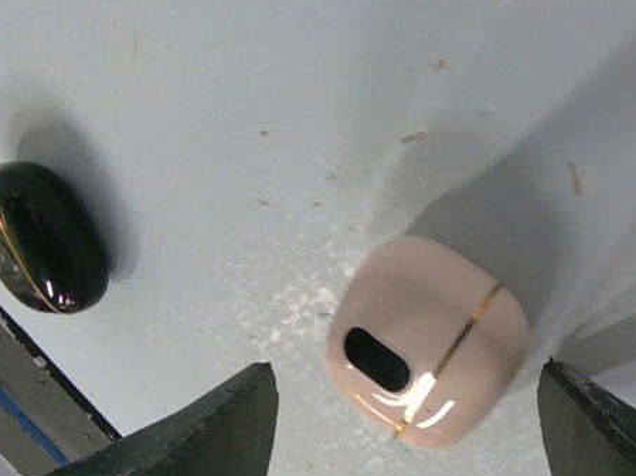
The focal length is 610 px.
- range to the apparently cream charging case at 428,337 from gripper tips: 2.2 cm.
